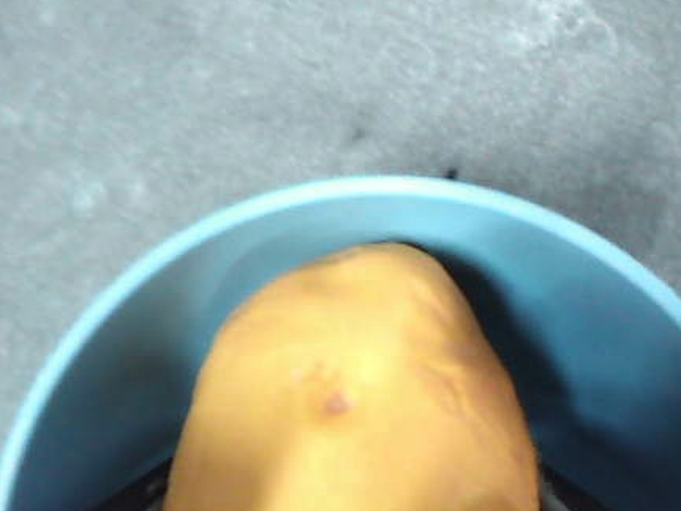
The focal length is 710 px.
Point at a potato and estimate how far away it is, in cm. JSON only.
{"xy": [351, 508], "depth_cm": 8.7}
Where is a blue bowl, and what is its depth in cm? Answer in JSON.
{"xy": [643, 410], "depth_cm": 12.5}
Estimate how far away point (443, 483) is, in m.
0.091
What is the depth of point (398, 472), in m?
0.090
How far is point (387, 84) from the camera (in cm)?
16.9
